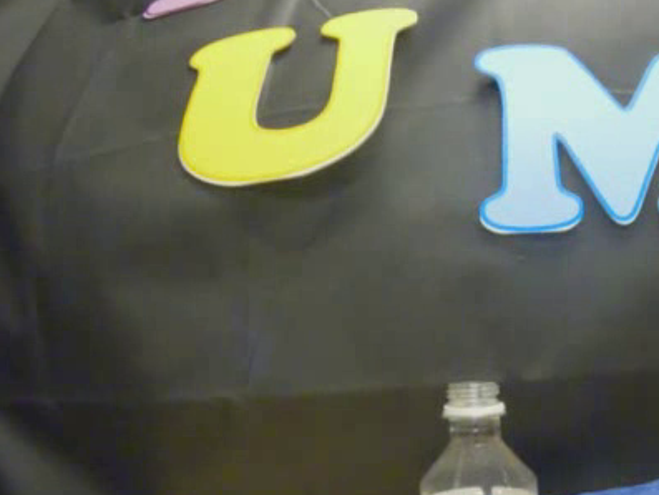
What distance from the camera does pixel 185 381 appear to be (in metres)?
0.685

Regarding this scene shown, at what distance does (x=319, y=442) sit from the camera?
610 millimetres

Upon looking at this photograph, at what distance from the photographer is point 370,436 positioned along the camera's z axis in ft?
1.945

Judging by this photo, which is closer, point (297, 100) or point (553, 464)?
point (553, 464)

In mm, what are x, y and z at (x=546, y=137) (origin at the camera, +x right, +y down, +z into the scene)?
(263, -172, 633)

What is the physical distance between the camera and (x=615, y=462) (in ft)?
1.643

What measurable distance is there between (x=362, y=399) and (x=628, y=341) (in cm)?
32.9

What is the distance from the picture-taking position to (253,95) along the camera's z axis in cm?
78.5

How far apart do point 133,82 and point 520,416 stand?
89.0 cm

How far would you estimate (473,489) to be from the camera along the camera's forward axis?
22.0 cm

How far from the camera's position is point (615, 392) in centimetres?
52.2

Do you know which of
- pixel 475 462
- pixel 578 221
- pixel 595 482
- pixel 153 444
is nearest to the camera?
pixel 475 462

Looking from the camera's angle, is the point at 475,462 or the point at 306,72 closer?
the point at 475,462

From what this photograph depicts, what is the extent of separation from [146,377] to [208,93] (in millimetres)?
483

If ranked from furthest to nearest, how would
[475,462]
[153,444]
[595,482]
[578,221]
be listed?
[153,444], [578,221], [595,482], [475,462]

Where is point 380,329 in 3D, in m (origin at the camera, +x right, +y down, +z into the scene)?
(0.061, 0.111, 0.622)

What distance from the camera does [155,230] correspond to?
0.761 m

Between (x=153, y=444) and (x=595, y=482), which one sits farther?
(x=153, y=444)

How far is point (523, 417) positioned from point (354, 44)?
0.650 m

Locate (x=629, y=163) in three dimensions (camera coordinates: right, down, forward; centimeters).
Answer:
(36.3, -14.0, 59.2)

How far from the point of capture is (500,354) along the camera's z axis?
574 millimetres

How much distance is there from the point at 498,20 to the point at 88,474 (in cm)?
97.5

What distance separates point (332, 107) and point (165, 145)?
27.1 centimetres
